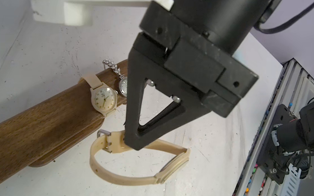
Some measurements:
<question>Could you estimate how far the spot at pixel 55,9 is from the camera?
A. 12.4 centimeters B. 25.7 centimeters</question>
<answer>A</answer>
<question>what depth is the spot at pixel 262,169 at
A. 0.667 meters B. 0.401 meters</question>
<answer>B</answer>
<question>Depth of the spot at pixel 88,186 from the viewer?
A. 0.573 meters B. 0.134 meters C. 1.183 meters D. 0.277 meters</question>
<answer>D</answer>
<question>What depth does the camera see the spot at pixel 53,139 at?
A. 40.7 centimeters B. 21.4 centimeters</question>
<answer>B</answer>
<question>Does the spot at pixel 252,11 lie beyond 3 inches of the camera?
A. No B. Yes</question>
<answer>B</answer>
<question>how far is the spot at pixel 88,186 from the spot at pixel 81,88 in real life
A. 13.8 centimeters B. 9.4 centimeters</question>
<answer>A</answer>
